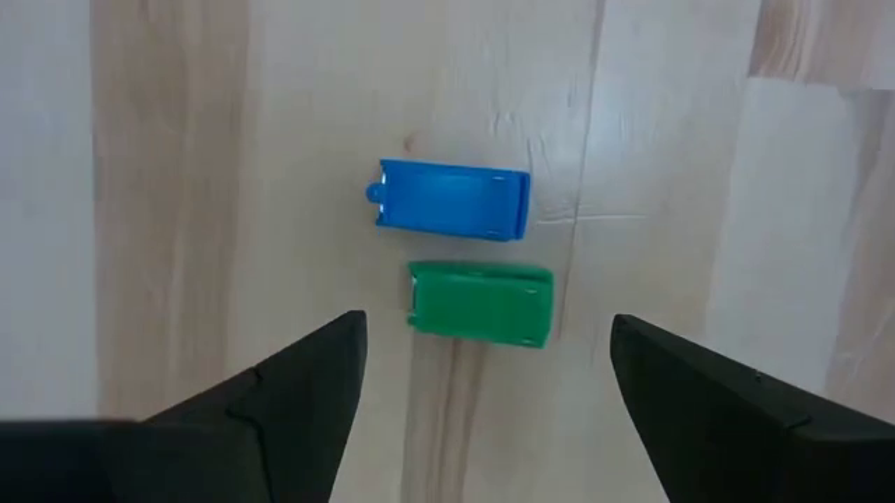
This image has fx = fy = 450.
Q1. If the gripper moved straight forward, would it pass the blue stapler located at [455, 199] at a distance of more than 0.014 m? (Y/N)
A1. Y

Q2. the spot where the blue stapler located at [455, 199] is: what camera-relative move (left/right, up/down, forward/back) gets the green stapler located at [478, 306] there? Roughly is fine.
A2. left by 0.01 m; up by 0.03 m; back by 0.00 m

